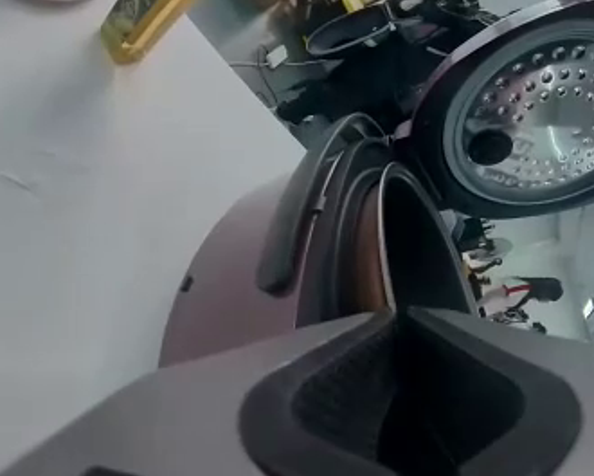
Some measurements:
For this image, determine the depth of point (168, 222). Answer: Approx. 25.9 cm.
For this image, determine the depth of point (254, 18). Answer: Approx. 154.5 cm.
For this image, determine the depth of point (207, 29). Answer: Approx. 126.2 cm.
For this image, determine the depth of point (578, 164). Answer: Approx. 18.2 cm.
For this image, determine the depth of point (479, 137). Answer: Approx. 20.3 cm.
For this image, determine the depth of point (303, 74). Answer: Approx. 189.2 cm.
